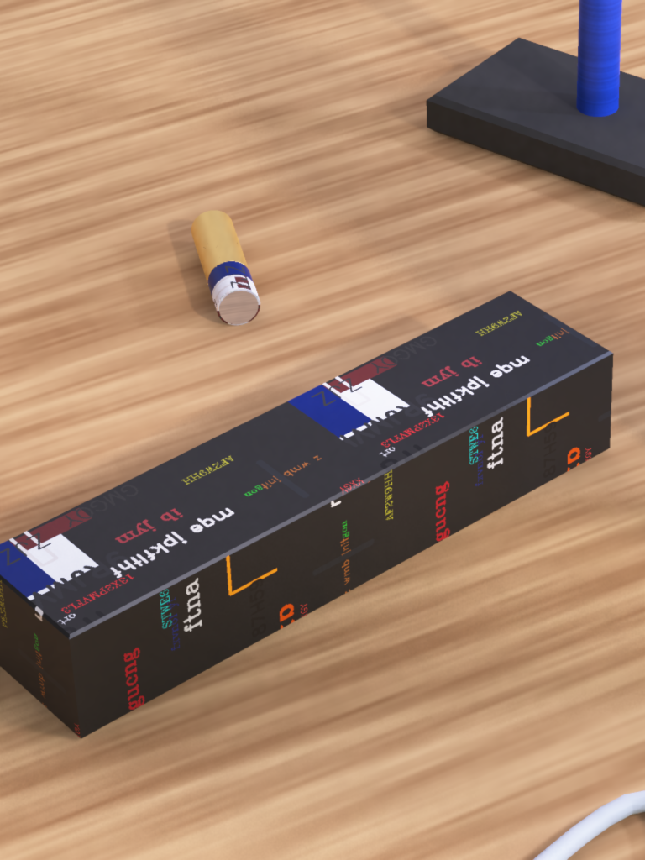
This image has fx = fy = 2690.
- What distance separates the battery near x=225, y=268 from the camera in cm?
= 87
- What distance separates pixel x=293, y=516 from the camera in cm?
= 73
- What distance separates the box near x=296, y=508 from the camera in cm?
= 73
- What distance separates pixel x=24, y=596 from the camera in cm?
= 71
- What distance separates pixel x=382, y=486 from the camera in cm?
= 75
